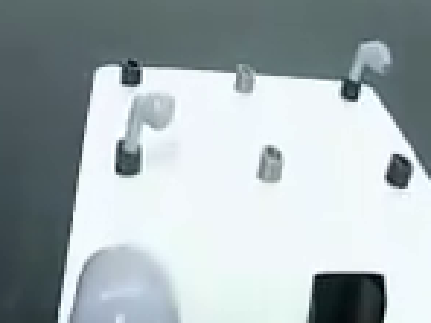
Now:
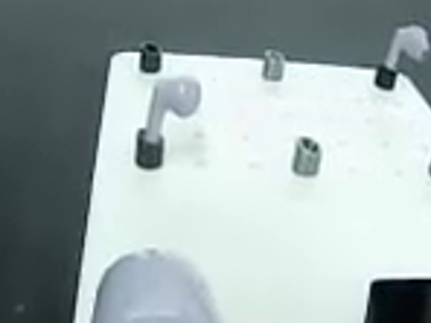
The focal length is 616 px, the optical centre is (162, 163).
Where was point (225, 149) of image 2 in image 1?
[196, 157]
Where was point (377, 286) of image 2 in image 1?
[318, 278]
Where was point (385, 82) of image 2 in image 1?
[350, 94]
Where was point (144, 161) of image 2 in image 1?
[123, 168]
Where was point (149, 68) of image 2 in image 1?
[130, 81]
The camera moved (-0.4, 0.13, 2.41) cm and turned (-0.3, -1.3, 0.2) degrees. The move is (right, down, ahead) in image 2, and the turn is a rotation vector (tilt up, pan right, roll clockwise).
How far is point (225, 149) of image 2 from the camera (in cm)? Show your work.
Match in image 1: (196, 157)
Lens distortion: small
With the camera's turn undone = (196, 157) rotated by (0.3, 1.3, -0.2) degrees = (210, 154)
Shift in x = 210 - 225 = -15 px
Pixels from centre = 210 - 162 = 48 px
Depth = (focal length * move right - pixels from centre * move ahead) / shift = (616 * (-0.4) - 48 * 2.41) / (-15) = (-246.4 - 115.68) / (-15) = -362.08 / (-15) = 24.1 cm
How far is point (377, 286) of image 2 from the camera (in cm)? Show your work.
Match in image 1: (318, 278)
Lens distortion: too large to triangulate
Depth by eye: about 13.2 cm
